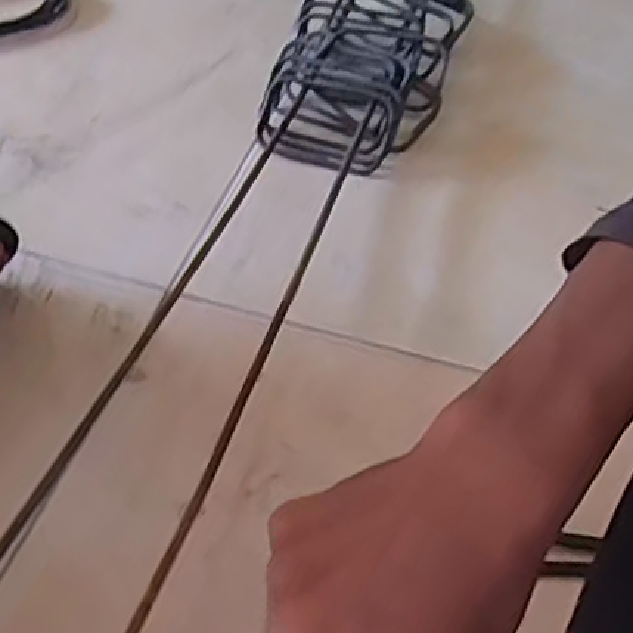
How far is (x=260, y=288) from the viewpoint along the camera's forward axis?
83.1 centimetres

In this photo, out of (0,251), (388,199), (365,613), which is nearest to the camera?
(365,613)

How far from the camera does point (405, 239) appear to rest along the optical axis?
0.826 metres

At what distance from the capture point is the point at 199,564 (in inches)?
25.79

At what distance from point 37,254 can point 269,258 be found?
226mm

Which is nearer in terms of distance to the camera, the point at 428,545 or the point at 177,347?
the point at 428,545

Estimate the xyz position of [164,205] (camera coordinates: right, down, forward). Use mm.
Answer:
(-152, -110, 887)

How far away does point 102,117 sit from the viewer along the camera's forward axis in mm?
938

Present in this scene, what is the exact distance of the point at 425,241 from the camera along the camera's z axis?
0.819 metres

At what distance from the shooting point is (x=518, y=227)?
2.692 ft

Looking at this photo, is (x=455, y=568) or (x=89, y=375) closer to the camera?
(x=455, y=568)

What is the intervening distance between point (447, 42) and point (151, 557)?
633 mm

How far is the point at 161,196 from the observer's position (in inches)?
35.10

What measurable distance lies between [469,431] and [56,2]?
957 mm

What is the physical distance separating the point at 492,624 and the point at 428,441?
0.061 meters

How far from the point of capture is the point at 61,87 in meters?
0.978

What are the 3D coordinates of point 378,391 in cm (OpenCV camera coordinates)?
(5.1, 6.4, 75.5)

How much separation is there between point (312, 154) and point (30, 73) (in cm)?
33.5

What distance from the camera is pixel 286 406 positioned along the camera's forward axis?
0.744 m

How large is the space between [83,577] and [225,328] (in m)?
0.261

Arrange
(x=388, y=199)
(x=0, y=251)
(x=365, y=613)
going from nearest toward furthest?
(x=365, y=613) < (x=0, y=251) < (x=388, y=199)

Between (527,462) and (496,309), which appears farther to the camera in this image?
(496,309)

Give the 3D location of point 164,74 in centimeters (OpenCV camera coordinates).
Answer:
(-16.8, -26.6, 98.8)
